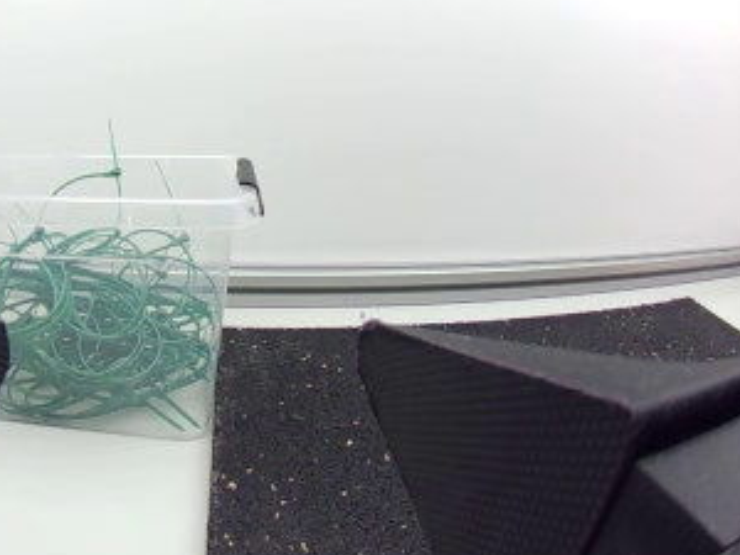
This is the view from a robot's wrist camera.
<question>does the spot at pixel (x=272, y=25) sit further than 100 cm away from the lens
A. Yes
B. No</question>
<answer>B</answer>
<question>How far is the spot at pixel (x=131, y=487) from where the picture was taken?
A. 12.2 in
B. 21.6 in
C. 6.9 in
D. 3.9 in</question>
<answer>A</answer>
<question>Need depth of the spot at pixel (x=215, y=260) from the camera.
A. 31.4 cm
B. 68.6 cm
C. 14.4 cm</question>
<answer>A</answer>
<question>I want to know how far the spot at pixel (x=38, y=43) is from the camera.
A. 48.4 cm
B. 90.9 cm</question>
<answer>A</answer>
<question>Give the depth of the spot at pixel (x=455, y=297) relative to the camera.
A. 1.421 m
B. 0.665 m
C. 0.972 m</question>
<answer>B</answer>
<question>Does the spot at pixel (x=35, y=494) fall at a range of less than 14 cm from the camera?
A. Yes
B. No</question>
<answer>B</answer>
